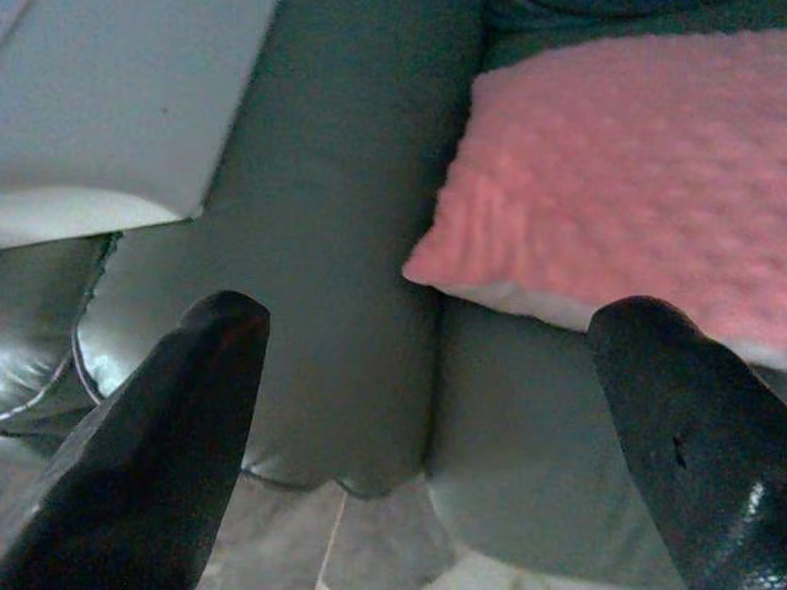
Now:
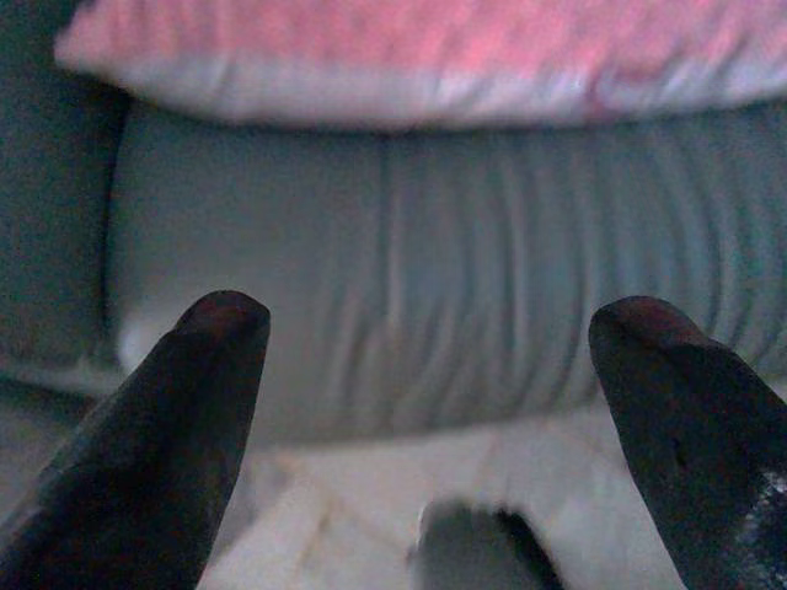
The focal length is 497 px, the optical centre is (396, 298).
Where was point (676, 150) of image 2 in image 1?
out of view
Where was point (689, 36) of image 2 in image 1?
out of view
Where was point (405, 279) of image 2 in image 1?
hidden
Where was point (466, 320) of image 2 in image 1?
hidden
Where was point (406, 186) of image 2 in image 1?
hidden
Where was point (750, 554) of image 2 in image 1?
on the gripper
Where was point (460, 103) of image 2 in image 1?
hidden
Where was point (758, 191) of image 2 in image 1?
out of view
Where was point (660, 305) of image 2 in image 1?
on the gripper
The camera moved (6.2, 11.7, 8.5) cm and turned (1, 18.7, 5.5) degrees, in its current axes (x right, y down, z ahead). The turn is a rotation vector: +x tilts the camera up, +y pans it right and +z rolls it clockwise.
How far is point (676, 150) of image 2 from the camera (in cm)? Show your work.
In image 1: out of view, so can't triangulate
Depth by eye: about 24.2 cm
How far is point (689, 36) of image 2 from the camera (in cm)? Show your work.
In image 1: out of view, so can't triangulate
Depth by eye: about 19.7 cm
